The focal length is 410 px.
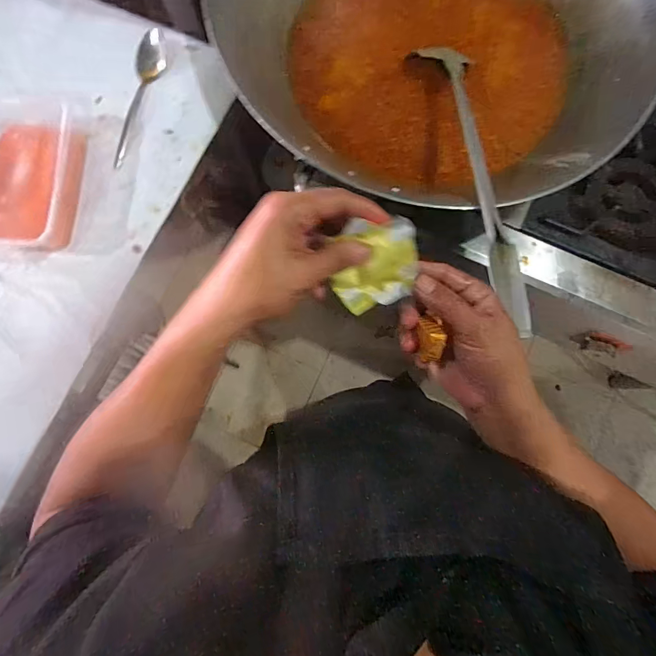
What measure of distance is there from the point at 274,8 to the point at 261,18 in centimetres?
2.2

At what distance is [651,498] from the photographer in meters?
1.391

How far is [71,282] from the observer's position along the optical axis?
473 millimetres

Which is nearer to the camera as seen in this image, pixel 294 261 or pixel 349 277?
pixel 294 261

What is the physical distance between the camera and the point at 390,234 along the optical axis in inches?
11.28

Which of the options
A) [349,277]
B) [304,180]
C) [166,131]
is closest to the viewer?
[349,277]

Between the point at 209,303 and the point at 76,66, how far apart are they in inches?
19.05

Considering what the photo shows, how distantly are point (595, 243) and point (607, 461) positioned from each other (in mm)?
1170

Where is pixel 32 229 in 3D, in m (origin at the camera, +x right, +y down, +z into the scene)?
(-0.334, -0.112, 0.460)

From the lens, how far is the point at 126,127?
498mm

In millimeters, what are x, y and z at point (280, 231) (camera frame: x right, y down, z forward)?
(-30, -60, 252)

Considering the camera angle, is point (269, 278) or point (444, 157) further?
point (444, 157)

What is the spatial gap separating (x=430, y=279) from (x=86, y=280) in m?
0.397

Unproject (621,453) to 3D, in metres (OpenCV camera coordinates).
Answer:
(1.009, 0.432, 1.397)

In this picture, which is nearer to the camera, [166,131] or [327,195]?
[327,195]

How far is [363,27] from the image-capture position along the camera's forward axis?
1.961 feet

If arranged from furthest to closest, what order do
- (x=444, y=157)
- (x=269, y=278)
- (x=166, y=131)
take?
1. (x=444, y=157)
2. (x=166, y=131)
3. (x=269, y=278)

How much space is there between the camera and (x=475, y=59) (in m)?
0.589

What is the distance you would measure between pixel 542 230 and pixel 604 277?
10.8 centimetres

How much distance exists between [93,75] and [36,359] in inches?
14.40

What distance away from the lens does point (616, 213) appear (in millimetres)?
621

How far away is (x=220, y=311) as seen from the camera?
0.842 ft

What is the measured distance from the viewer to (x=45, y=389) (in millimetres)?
460
